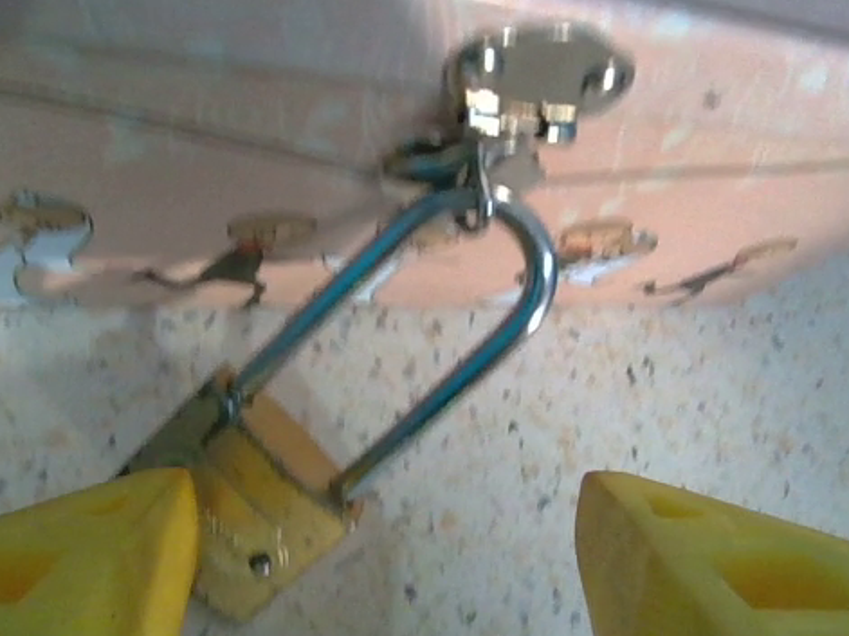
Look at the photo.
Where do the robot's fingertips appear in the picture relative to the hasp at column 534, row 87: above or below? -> Below
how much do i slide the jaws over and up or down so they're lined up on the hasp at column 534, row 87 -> 1.6 cm to the right, 5.4 cm up
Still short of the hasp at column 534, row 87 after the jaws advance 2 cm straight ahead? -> No
